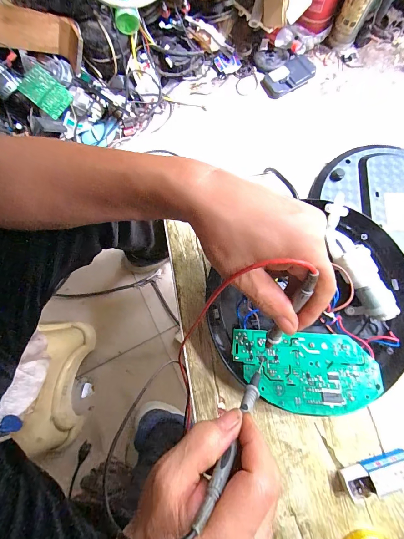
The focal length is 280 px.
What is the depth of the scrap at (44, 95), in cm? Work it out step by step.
Edges: (24, 74), (67, 110)
Actual size ≈ 16.3 cm
Apparent size = √((67 − 24)² + (110 − 74)²) = 56 px
Distance from the camera = focal length × actual size / apparent size = 280 × 16.3 / 56 = 81.5 cm
